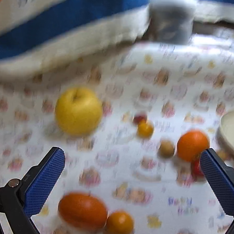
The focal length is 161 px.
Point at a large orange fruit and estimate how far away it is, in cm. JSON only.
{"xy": [82, 211], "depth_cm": 11.5}
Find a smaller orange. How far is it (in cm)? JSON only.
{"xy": [119, 224], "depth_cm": 12.0}
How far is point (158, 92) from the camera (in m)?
0.32
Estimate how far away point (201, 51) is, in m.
0.29
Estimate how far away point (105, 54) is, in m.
0.29
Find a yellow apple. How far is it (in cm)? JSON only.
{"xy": [79, 111], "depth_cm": 24.5}
